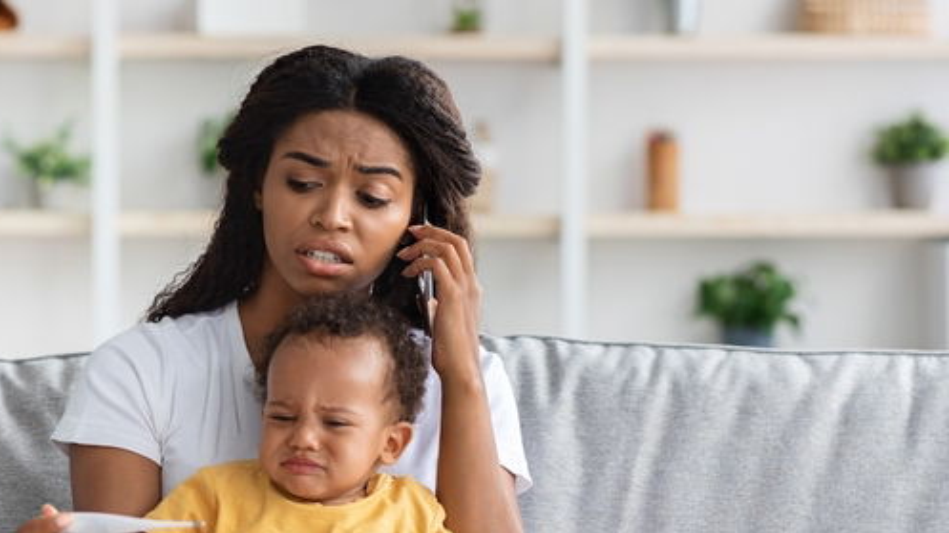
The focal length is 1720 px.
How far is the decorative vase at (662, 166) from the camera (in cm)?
471.9
